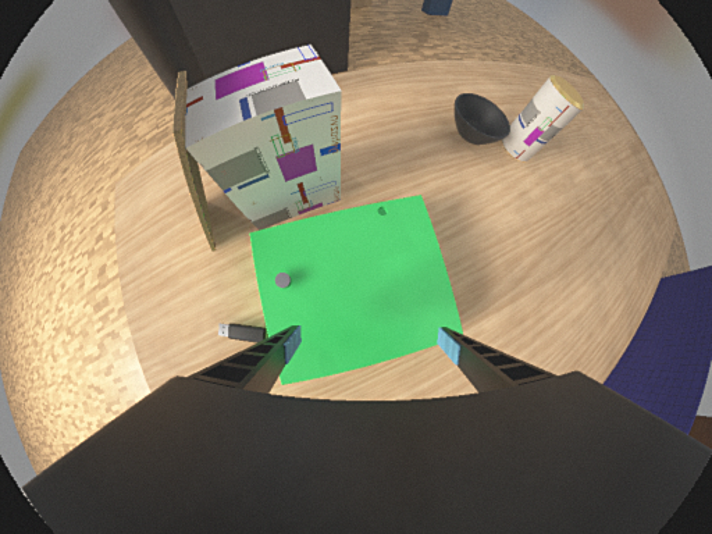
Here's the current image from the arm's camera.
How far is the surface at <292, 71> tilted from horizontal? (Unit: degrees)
0
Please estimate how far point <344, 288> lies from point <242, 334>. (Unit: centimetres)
10.8
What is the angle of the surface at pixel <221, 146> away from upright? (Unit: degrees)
0
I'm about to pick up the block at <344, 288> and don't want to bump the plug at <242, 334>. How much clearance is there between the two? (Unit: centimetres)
1.0
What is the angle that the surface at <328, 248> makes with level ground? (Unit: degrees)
0
